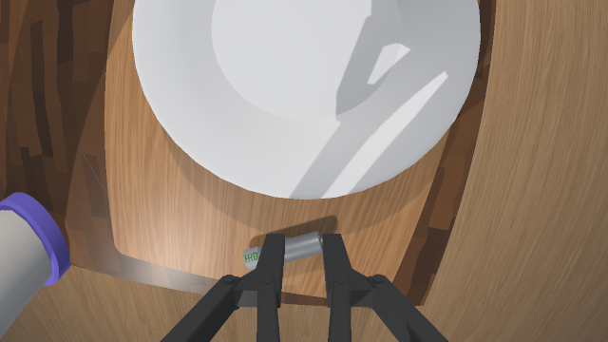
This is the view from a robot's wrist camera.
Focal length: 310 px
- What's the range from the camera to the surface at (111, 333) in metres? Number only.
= 1.582
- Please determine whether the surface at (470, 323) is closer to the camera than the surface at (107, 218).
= No
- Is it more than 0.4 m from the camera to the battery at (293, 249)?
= No
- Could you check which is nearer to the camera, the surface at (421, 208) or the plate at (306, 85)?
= plate at (306, 85)
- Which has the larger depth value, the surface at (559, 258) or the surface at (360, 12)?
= surface at (559, 258)
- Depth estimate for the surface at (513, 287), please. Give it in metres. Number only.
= 1.380
